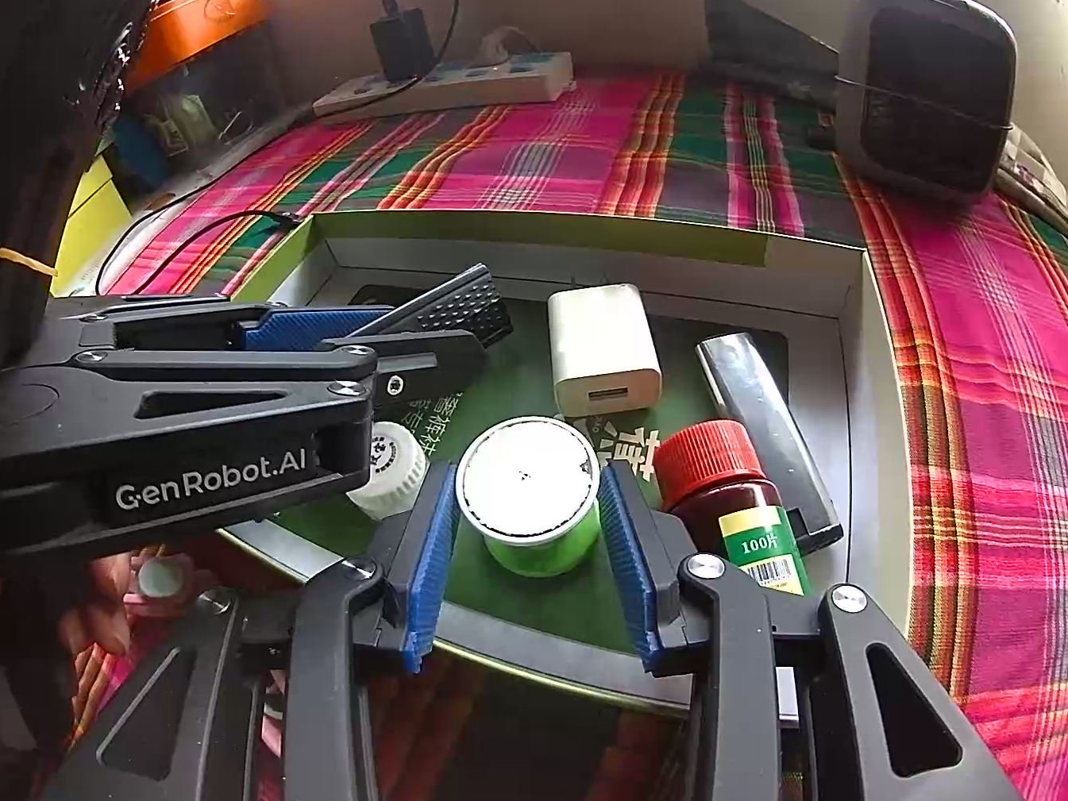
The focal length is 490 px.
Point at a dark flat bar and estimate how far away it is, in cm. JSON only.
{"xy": [767, 424], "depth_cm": 13.0}
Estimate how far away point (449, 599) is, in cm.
12.4
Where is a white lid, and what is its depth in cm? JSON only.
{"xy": [533, 494], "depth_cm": 10.8}
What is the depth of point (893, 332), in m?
0.16
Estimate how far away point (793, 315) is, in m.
0.17
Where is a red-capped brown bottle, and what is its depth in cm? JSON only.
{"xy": [727, 494], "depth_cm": 10.2}
